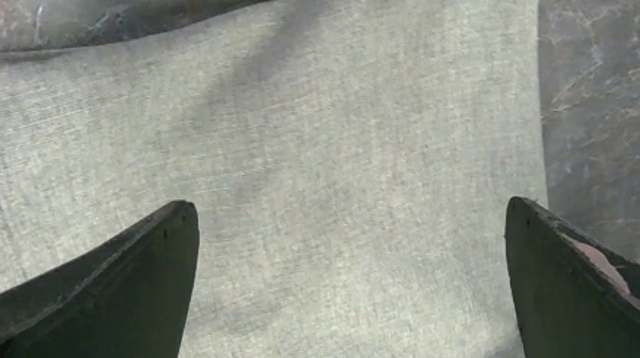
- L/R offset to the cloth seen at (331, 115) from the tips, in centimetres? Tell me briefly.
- Just about 0.8 centimetres to the left.
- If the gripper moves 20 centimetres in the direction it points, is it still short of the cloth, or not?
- No
